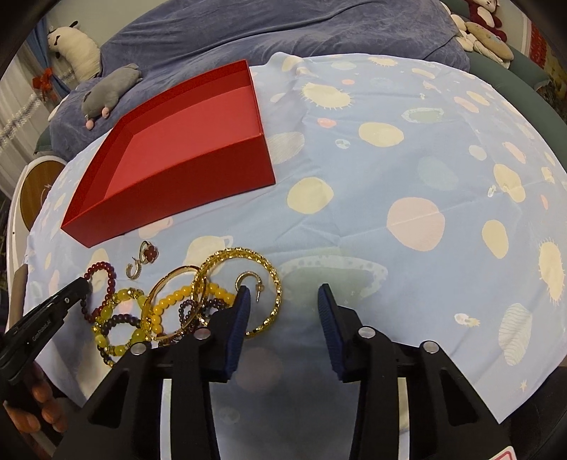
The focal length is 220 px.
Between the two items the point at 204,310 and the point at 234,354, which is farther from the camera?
the point at 204,310

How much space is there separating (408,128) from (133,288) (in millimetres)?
305

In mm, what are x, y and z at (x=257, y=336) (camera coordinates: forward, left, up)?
(121, 16, -58)

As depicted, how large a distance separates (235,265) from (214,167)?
0.071 m

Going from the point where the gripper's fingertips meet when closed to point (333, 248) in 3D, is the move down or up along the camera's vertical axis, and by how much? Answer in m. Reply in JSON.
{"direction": "up", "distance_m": 0.030}

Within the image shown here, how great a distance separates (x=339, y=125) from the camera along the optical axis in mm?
195

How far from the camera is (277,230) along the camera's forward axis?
15.1 cm

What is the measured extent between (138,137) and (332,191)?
0.341 metres

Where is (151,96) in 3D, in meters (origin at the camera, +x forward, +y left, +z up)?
(0.665, 0.573, 0.609)

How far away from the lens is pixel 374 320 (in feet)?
0.368

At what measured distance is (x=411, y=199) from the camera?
144 millimetres

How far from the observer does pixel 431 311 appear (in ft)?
0.348

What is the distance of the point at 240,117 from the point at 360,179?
170mm

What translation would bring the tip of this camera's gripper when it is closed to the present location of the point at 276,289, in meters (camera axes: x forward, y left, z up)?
(0.003, 0.006, 0.005)

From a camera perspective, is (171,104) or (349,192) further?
(171,104)

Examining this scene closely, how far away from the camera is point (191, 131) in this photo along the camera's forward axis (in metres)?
0.246

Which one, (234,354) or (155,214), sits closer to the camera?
(234,354)

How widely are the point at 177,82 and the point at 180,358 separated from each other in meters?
0.979

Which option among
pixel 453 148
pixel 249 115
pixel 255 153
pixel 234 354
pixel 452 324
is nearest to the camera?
pixel 234 354

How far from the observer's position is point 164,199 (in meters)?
0.158

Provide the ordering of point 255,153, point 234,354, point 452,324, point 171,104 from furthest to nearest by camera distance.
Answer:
point 171,104 → point 255,153 → point 452,324 → point 234,354

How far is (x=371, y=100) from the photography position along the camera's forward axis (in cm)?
21.8

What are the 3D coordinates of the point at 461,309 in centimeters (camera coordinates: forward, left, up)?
(10.1, -11.2, -4.5)

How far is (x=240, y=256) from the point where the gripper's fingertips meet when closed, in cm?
4.3

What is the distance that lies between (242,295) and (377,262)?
83 mm

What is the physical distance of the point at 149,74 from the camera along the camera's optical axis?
83.4 cm

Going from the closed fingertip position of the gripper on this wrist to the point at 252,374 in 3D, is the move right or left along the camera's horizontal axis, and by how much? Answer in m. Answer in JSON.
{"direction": "left", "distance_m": 0.020}
